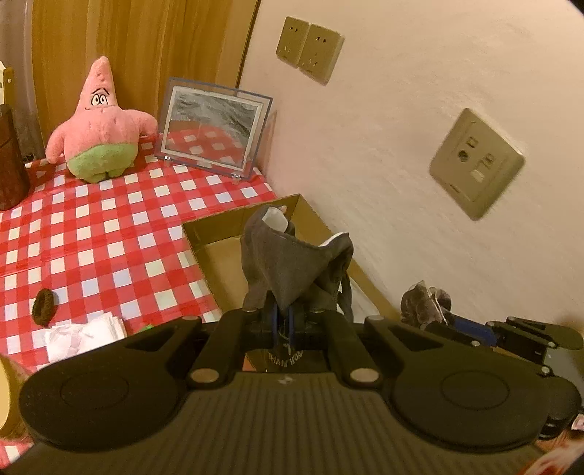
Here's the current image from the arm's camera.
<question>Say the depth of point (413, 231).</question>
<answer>31.1 cm from the camera.</answer>
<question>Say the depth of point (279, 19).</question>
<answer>42.4 cm from the camera.</answer>
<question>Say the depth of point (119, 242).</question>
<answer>38.1 cm from the camera.</answer>
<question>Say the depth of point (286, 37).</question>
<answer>41.5 cm from the camera.</answer>
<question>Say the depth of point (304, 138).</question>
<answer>45.5 cm from the camera.</answer>
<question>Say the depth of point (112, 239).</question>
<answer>38.0 cm from the camera.</answer>
